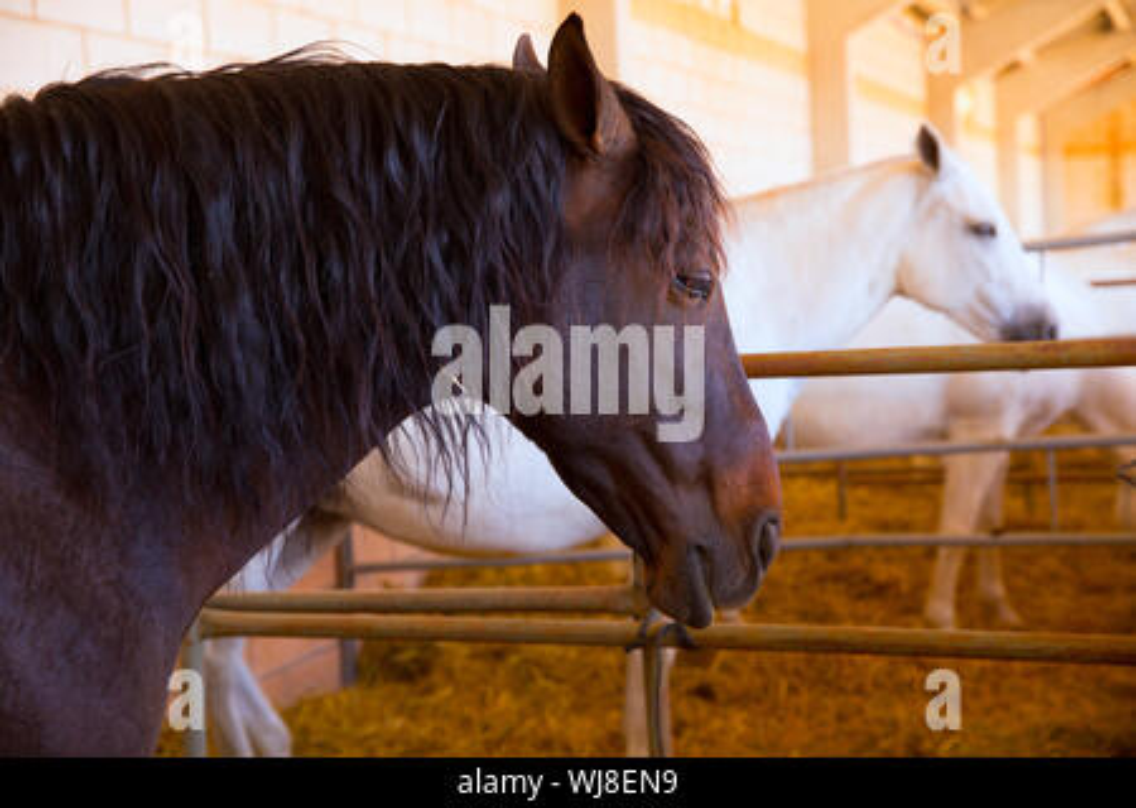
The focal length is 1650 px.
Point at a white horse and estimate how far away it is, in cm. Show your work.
Pixel: (768, 301)
Edge pixels: (208, 665), (988, 195)
Size in pixels = √((988 - 208)² + (665 - 195)²) = 911 px
Real size ≈ 205.0 cm
Distance = focal length × real size / size in pixels = 1650 × 205.0 / 911 = 371.3 cm
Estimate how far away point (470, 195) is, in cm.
193.5
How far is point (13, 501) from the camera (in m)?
1.824
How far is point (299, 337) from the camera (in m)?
1.900
